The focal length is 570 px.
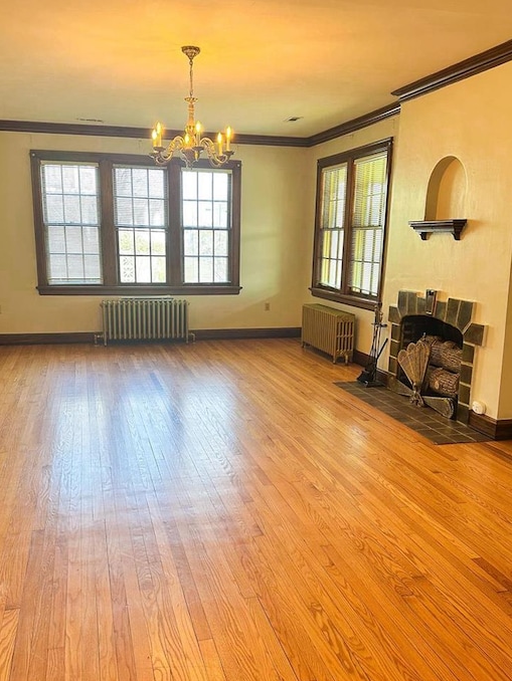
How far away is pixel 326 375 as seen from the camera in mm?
6537

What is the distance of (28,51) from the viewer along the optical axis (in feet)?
14.3

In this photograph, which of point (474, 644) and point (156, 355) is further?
point (156, 355)

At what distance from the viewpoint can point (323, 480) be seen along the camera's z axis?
12.0 feet

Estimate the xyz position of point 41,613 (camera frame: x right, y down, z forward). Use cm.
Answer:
(-88, 112, 228)

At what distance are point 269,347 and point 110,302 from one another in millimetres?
2283

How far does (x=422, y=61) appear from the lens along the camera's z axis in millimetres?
4600

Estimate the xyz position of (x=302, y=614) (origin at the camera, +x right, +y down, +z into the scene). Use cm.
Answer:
(19, 113, 233)

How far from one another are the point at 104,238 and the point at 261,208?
2285mm

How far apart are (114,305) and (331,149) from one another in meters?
3.59

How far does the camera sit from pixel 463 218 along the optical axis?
15.8 feet

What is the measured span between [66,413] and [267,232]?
4644mm

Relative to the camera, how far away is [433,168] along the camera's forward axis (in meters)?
5.15

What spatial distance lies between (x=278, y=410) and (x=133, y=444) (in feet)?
4.79

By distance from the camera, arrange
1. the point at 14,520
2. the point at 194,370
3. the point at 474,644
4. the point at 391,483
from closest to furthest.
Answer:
the point at 474,644 < the point at 14,520 < the point at 391,483 < the point at 194,370

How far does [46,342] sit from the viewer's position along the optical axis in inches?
310

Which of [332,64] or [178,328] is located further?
[178,328]

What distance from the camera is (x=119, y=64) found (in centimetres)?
466

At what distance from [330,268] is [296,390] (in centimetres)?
266

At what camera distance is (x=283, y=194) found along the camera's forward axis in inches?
335

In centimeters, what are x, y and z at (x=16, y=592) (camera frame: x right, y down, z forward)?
(-104, 109, 241)

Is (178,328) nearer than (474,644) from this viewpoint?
No

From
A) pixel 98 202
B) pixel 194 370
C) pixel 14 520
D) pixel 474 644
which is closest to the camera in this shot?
pixel 474 644
